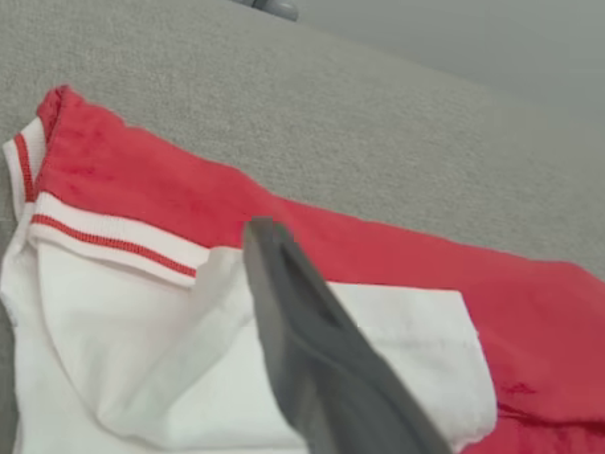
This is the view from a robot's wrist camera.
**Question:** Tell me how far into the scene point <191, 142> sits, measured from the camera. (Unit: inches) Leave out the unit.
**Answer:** 10.6

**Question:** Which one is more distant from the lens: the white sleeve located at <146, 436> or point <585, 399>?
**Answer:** point <585, 399>

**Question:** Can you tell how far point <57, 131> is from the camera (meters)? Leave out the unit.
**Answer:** 0.208

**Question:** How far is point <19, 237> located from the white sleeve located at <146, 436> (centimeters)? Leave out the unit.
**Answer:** 7.3

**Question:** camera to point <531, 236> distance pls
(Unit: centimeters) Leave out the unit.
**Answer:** 36.5

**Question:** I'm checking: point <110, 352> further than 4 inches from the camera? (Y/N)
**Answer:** Y

